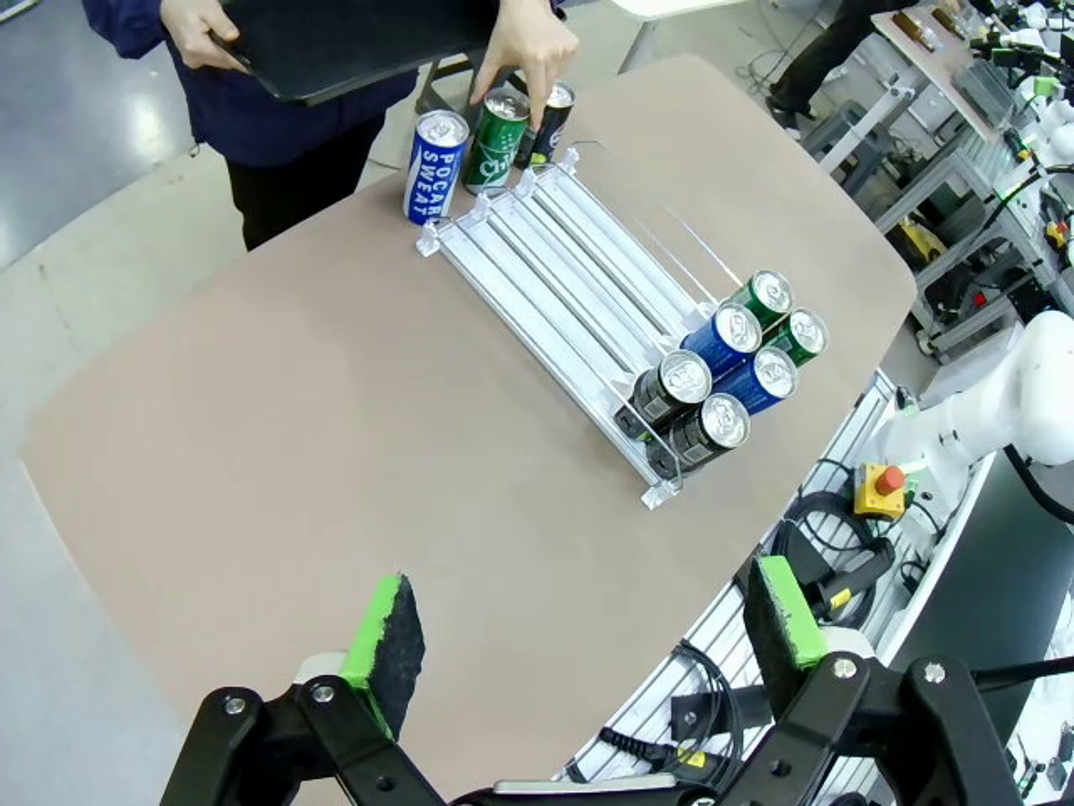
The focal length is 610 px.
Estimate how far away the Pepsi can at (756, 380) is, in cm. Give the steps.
Actual span ≈ 4.8 cm
Edges: (743, 363), (774, 403)
Span in the image = √((774 - 743)² + (403 - 363)²) = 51 px
Depth = focal length · actual span / span in the image = 610 · 4.8 / 51 = 57.4 cm
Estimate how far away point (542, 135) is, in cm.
66.7
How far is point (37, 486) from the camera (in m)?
0.442
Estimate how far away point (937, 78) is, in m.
1.455
